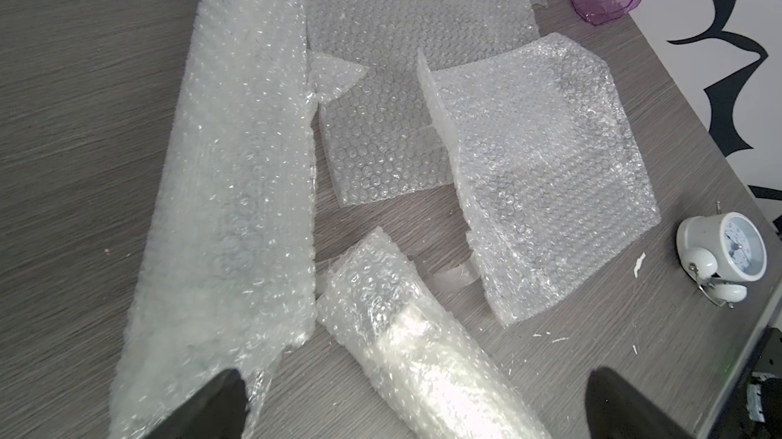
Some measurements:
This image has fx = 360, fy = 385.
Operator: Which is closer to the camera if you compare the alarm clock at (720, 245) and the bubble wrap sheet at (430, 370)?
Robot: The bubble wrap sheet is nearer the lens.
